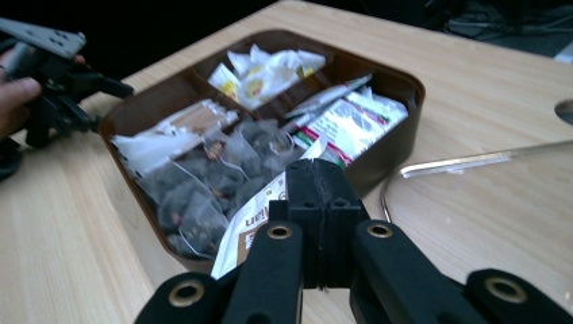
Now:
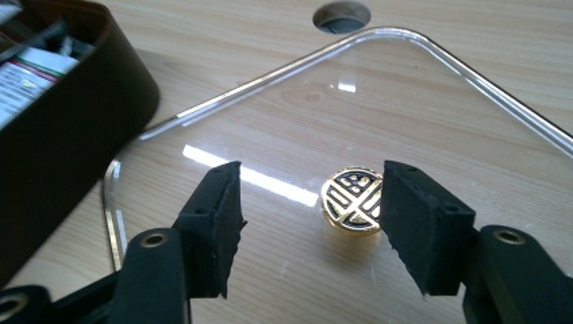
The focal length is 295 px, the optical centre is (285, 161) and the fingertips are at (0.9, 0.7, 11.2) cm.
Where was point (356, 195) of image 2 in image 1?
out of view
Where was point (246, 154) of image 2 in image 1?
[498, 208]
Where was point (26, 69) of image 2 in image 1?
[352, 105]
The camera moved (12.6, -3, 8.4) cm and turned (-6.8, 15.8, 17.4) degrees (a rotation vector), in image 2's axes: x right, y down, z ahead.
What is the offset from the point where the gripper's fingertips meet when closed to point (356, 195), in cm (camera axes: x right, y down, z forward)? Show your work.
Same point in image 1: out of view, so can't triangulate
Depth ~ 14.2 cm
Right of the camera = (x - centre x) * depth / focal length = (356 - 285) * 14.2 / 295 = 3.4 cm
Down from the camera = (y - centre y) * depth / focal length = (195 - 161) * 14.2 / 295 = 1.6 cm
From the fingertips = (right, down, depth) - fingertips = (3.4, 1.6, 14.2) - (0.9, 0.7, 11.2) = (2.5, 0.9, 3.0) cm
Is that point where the fingertips would close? no
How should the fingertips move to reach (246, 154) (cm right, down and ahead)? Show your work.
Same point in image 1: (498, 208)
Lens distortion: small
Corrected for the turn = (498, 208) rotated by (6.8, -15.8, -17.4) degrees = (392, 124)
Parallax in x = 392 - 246 = 146 px
Pixels from centre = 392 - 285 = 107 px
Depth = (focal length * move right - pixels from centre * move ahead) / parallax = (295 * 12.6 - 107 * 8.4) / 146 = (3717 - 898.8) / 146 = 2818.2 / 146 = 19.3 cm
Right of the camera = (x - centre x) * depth / focal length = (246 - 285) * 19.3 / 295 = -2.6 cm
Down from the camera = (y - centre y) * depth / focal length = (154 - 161) * 19.3 / 295 = -0.5 cm
From the fingertips = (right, down, depth) - fingertips = (-2.6, -0.5, 19.3) - (0.9, 0.7, 11.2) = (-3.5, -1.2, 8.1) cm
Is that point where the fingertips would close? no
